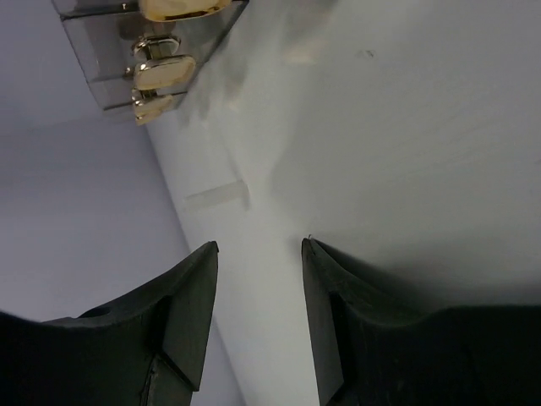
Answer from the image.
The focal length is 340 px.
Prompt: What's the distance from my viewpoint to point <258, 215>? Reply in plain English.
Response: The z-distance from the camera to point <258, 215> is 20.6 cm.

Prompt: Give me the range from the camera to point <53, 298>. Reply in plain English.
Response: From the lens, point <53, 298> is about 63.7 cm away.

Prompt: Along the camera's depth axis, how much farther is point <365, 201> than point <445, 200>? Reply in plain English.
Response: The extra depth of point <365, 201> over point <445, 200> is 2.8 cm.

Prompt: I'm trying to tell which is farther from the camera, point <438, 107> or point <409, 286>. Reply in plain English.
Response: Comparing point <409, 286> and point <438, 107>, the more distant object is point <409, 286>.

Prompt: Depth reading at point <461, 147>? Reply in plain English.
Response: In this image, the depth of point <461, 147> is roughly 7.1 cm.

